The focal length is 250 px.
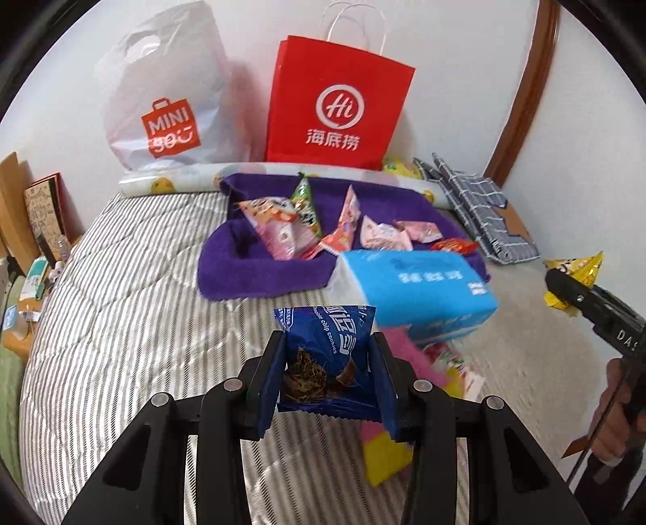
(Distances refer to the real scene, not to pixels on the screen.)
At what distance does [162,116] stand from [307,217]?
28.3 centimetres

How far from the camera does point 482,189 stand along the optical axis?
546mm

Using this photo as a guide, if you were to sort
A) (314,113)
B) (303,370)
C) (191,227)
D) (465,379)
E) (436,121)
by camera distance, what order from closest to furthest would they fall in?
(303,370)
(465,379)
(191,227)
(314,113)
(436,121)

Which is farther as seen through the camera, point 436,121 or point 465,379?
point 436,121

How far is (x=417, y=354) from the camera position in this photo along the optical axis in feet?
0.452

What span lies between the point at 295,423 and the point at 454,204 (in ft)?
1.631

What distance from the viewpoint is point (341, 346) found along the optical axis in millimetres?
106

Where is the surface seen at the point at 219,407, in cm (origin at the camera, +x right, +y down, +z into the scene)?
(-3.3, 4.0, 6.2)

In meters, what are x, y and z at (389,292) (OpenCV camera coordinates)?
(0.045, 0.013, 0.183)

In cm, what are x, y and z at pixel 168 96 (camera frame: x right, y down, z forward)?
(-22.8, -25.4, 22.9)

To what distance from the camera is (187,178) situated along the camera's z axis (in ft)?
1.024

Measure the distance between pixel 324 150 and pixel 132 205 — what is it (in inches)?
13.54

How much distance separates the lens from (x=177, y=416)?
0.198 feet

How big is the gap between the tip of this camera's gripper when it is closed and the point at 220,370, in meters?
0.099

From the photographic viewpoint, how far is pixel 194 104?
0.256 metres

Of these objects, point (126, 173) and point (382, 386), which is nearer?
point (382, 386)

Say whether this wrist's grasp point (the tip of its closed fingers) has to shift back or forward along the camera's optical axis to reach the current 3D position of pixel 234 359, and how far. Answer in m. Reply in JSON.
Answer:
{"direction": "forward", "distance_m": 0.048}

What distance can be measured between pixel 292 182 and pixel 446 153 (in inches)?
19.21

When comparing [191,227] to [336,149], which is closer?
[191,227]

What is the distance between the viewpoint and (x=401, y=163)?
52.7cm

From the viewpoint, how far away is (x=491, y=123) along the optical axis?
20.30 inches

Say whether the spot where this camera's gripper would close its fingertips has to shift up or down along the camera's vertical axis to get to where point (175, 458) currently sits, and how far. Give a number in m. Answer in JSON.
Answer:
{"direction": "down", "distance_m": 0.019}

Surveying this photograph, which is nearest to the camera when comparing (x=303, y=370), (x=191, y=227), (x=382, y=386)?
(x=382, y=386)

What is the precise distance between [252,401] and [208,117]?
379 mm

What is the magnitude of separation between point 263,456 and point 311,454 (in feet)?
0.108

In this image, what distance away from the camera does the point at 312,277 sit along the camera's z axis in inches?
9.15

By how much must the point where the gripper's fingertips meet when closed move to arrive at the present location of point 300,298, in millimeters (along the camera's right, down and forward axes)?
(-27, -12, 107)
